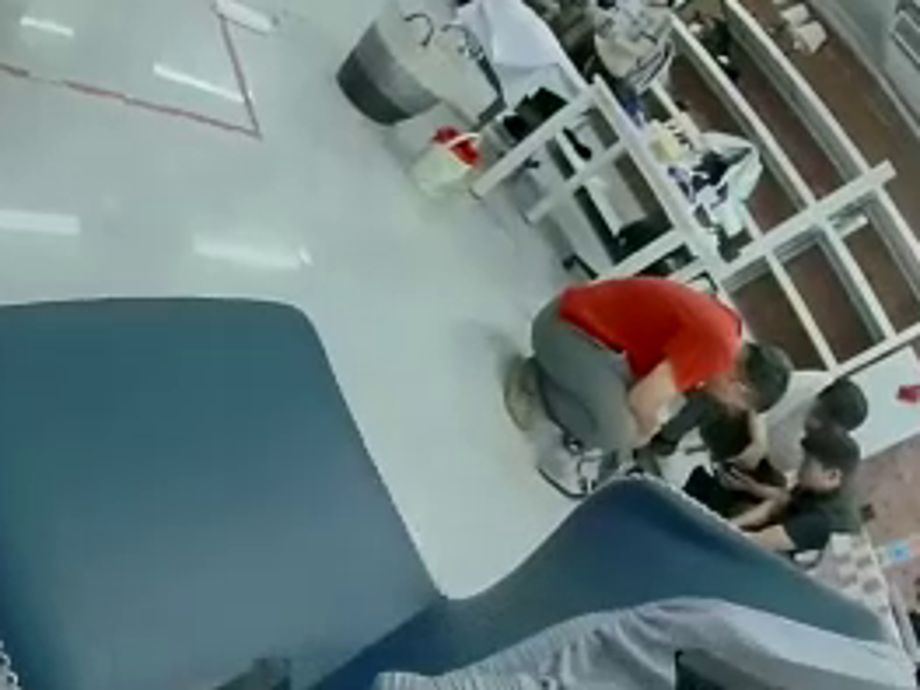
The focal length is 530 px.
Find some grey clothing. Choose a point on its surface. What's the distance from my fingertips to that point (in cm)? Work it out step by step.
Where the fingertips would meet: at (538, 653), depth ≈ 11.0 cm
Grey clothing: at (585, 380), depth ≈ 164.8 cm
Forward = object depth - fingertip depth = 164.8 - 11.0 = 153.8 cm
Right of the fingertips ≈ 25.6 cm
Down from the fingertips ≈ -14.8 cm
Straight-line distance = √(forward² + right² + down²) = √(153.8² + 25.6² + (-14.8)²) = 156.6 cm
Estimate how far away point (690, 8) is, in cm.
366.3
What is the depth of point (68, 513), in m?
0.33
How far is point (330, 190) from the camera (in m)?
1.60
